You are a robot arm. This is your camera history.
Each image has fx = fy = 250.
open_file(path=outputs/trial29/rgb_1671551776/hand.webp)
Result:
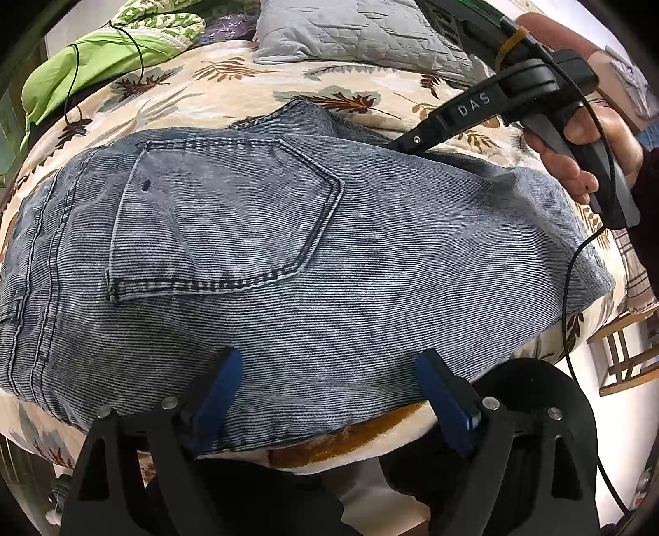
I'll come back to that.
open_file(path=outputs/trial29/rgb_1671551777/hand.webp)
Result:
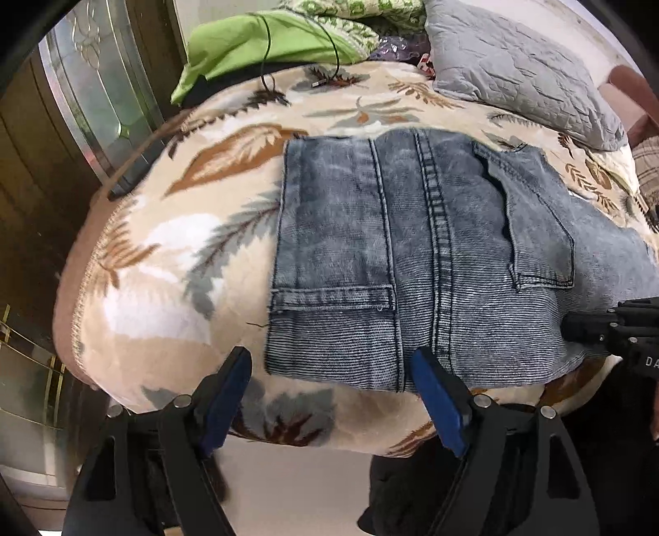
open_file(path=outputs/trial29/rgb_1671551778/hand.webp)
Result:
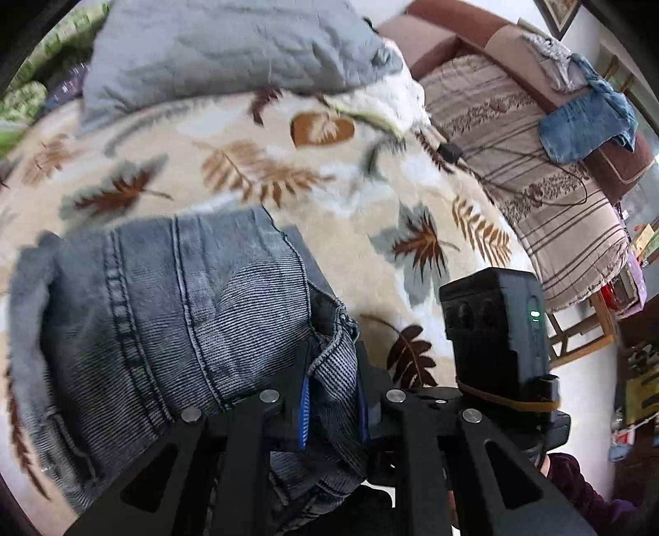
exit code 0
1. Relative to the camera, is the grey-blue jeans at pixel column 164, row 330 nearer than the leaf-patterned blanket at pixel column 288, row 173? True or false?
true
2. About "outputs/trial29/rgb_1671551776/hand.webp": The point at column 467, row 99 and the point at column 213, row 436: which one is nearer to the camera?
the point at column 213, row 436
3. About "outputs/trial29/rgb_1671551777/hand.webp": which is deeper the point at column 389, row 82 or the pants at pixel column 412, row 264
the point at column 389, row 82
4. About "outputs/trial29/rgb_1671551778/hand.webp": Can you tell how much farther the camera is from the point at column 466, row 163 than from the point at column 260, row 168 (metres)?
0.229 m
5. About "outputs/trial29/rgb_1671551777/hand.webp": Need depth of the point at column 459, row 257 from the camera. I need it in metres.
0.128 m
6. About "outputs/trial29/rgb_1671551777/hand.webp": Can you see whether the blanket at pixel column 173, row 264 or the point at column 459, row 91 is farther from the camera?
the point at column 459, row 91
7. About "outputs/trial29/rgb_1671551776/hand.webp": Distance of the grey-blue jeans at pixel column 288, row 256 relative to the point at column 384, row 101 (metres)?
0.309 m
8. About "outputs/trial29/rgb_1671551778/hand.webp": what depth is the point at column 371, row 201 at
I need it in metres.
0.286 m
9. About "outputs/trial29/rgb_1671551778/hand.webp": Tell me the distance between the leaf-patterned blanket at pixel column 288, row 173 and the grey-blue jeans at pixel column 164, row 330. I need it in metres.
0.229 m
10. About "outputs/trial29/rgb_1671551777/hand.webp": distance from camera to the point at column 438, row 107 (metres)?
0.328 m
